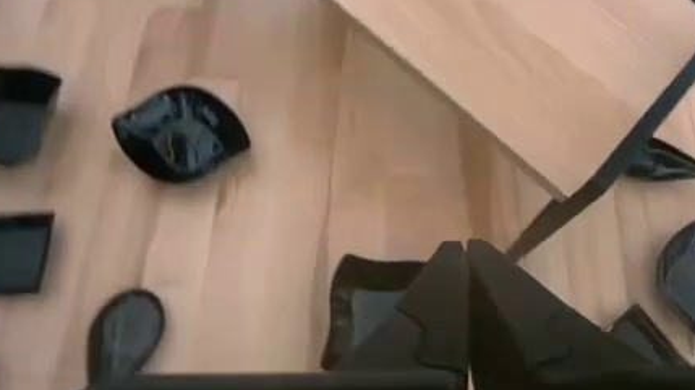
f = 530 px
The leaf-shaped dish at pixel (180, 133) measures 84 mm across.
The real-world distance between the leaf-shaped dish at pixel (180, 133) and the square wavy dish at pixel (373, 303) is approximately 208 mm.
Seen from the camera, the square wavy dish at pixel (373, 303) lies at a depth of 397 mm.
